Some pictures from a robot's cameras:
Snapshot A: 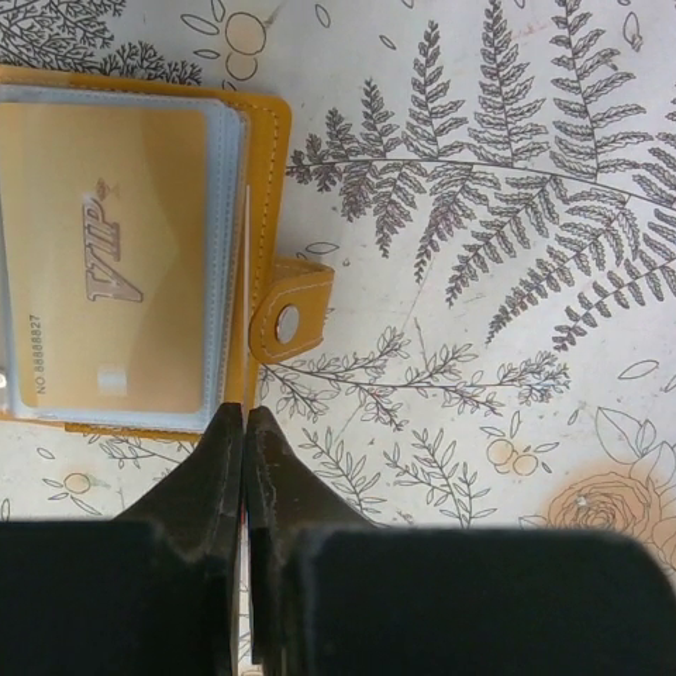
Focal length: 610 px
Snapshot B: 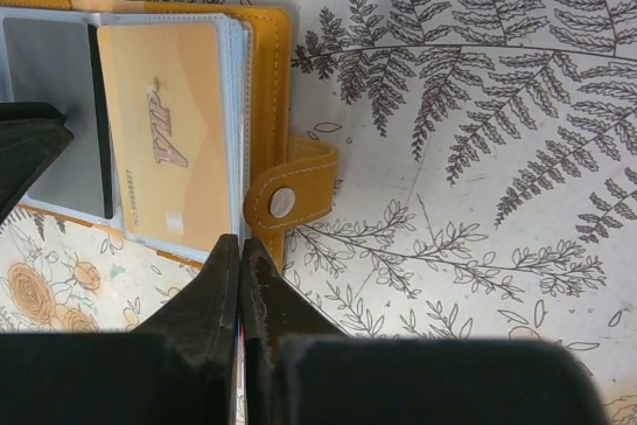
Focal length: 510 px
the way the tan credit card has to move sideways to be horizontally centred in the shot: right.
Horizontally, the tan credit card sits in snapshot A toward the left.
